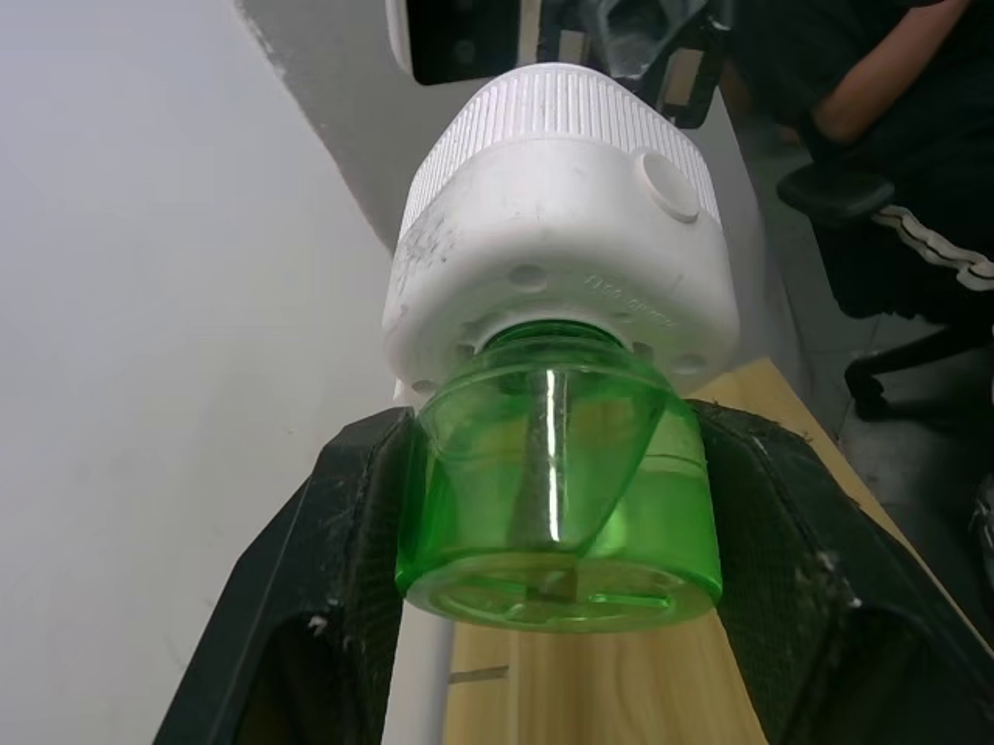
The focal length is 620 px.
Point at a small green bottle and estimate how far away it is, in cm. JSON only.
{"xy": [556, 500], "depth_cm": 6.9}
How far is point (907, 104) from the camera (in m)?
0.834
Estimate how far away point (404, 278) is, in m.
0.092
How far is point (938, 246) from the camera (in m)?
0.849
